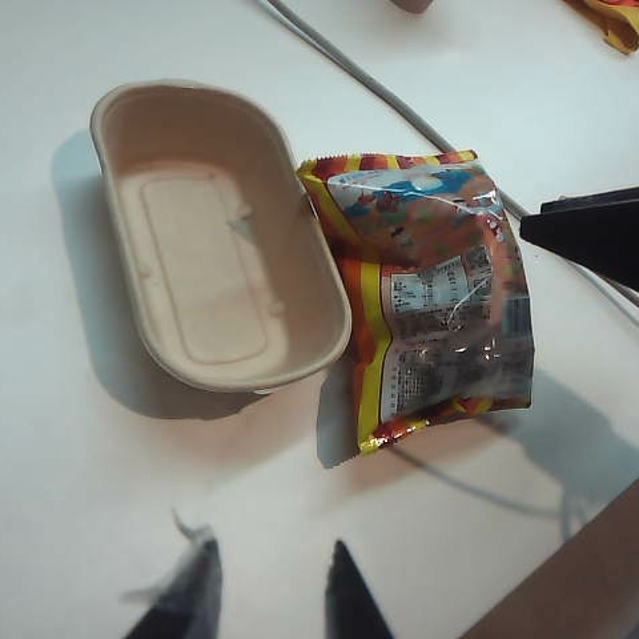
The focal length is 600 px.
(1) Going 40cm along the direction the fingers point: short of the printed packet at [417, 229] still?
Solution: no
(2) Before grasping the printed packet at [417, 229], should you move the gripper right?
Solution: yes
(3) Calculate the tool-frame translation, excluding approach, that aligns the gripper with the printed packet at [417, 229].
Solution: 5.5cm right and 4.0cm down
